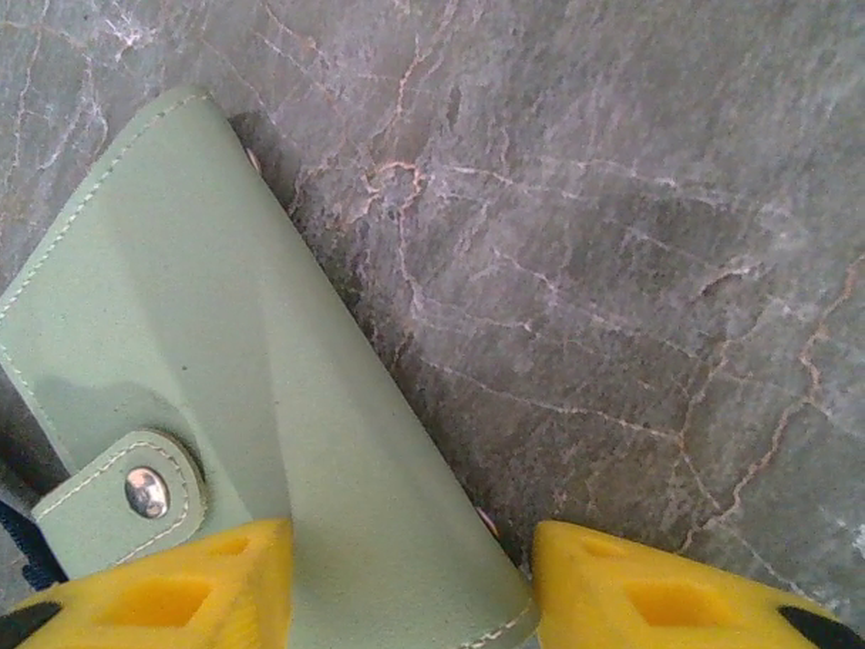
wrist-cam vertical offset from the gripper axis to the green wallet located at (x=177, y=340) (mm):
up: 29
depth reading for the green wallet located at (x=177, y=340) (mm):
97
the green wallet located at (x=177, y=340) left/right of gripper:
left
